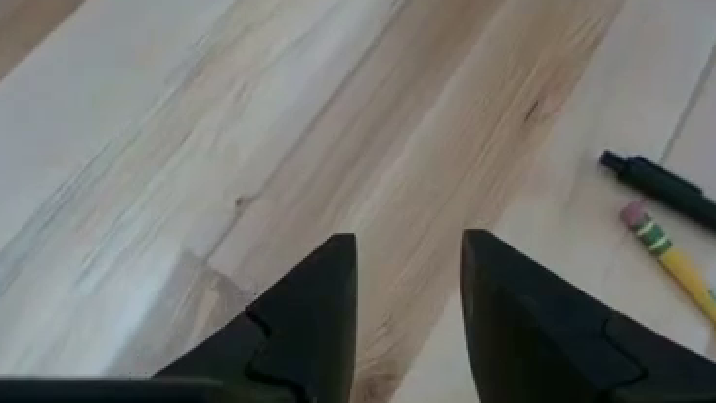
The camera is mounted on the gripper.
### Depth estimate for point column 542, row 325, please. Tell me briefly.
Its depth is about 7.1 cm.

### Depth estimate for point column 597, row 63, please. Tell me briefly.
Its depth is about 26.2 cm.

### Depth estimate for point column 45, row 325, please. Tell me briefly.
Its depth is about 20.0 cm.

### Depth estimate for point column 65, row 102, please. Tell me briefly.
Its depth is about 22.2 cm.

### Depth estimate for point column 47, row 36, please. Tell me briefly.
Its depth is about 22.8 cm.

### Depth estimate for point column 603, row 298, please. Tell me briefly.
Its depth is about 23.1 cm.

### Depth estimate for point column 570, row 331, please. Tell me briefly.
Roughly 7.0 cm from the viewpoint.

### How far from point column 597, row 63 is point column 45, row 325? Tell me briefly.
Somewhere around 22.9 cm.

